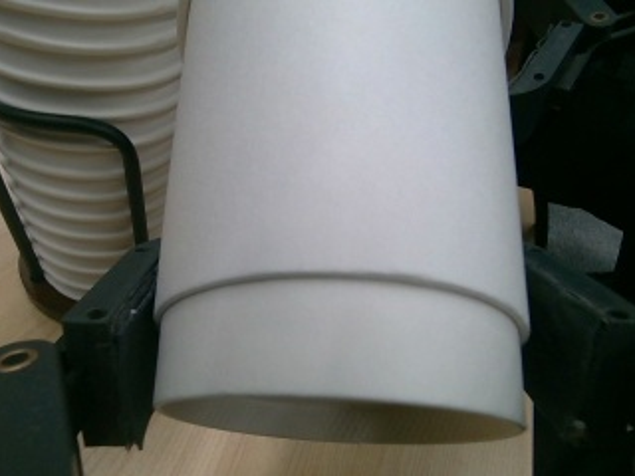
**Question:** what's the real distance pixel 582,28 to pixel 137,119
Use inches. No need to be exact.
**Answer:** ~6 inches

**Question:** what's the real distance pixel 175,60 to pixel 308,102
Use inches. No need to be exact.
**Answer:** ~5 inches

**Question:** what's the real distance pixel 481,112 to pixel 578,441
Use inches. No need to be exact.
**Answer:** ~2 inches

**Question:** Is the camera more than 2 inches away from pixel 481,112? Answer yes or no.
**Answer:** yes

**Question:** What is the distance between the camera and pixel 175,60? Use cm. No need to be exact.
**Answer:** ~17 centimetres

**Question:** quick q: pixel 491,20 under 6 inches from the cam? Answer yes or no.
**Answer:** yes

